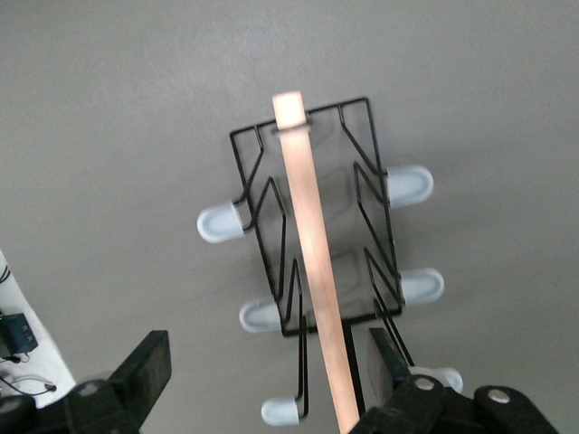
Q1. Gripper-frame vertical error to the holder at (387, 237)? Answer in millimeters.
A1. up 29

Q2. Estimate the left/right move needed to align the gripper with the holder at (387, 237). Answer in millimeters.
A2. right 106

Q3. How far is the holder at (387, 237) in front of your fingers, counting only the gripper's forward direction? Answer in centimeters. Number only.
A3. 19.3

